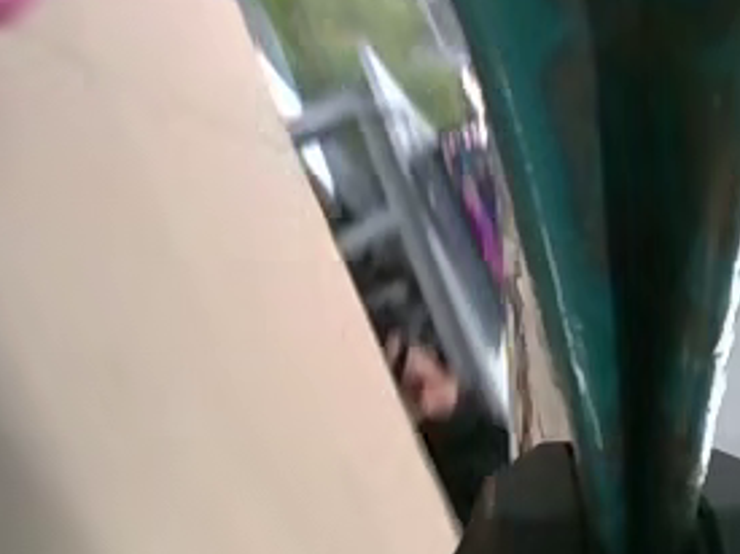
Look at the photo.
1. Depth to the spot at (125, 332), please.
12.7 inches
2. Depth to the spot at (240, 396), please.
15.2 inches
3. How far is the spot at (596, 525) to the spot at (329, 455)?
15.2 inches
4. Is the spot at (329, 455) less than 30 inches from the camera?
yes
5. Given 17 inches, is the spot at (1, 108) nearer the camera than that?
yes
